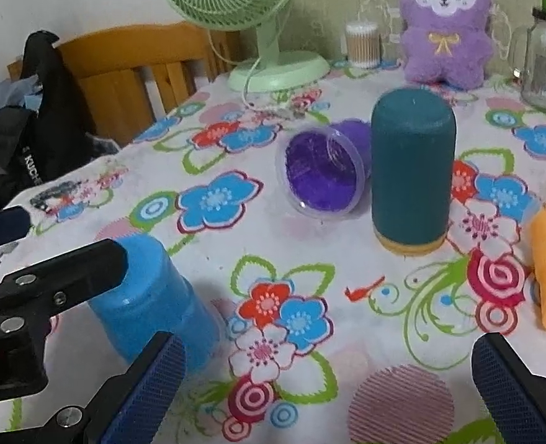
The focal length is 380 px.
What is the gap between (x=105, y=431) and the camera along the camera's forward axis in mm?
69

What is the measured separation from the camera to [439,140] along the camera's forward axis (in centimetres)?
20.7

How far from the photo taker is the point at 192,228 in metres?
0.340

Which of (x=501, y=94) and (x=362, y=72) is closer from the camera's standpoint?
(x=501, y=94)

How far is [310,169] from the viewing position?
0.341 metres

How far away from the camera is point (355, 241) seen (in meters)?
0.289

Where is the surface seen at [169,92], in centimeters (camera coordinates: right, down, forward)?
(-24.9, -30.1, 84.3)

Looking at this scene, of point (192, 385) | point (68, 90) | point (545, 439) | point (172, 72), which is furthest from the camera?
point (68, 90)

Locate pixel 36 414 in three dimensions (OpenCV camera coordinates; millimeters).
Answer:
(-177, 134, 212)

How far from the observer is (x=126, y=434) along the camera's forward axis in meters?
0.076

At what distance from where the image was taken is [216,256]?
305mm

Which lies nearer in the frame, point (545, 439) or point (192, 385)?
point (545, 439)

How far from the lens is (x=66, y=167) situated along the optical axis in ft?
3.070

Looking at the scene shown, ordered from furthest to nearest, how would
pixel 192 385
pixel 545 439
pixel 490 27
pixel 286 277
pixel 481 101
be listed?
pixel 490 27
pixel 481 101
pixel 286 277
pixel 192 385
pixel 545 439

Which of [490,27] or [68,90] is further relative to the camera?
[68,90]

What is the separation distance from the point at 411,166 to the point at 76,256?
18.9 cm

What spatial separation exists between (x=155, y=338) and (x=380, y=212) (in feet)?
0.636

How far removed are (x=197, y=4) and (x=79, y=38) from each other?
582 millimetres

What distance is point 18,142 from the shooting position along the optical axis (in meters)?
0.814

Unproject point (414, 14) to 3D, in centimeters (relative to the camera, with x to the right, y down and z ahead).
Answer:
(19.7, -30.7, 47.2)

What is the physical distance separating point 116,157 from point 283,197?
0.910ft

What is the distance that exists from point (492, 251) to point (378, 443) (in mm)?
168

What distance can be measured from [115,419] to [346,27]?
25.30 inches
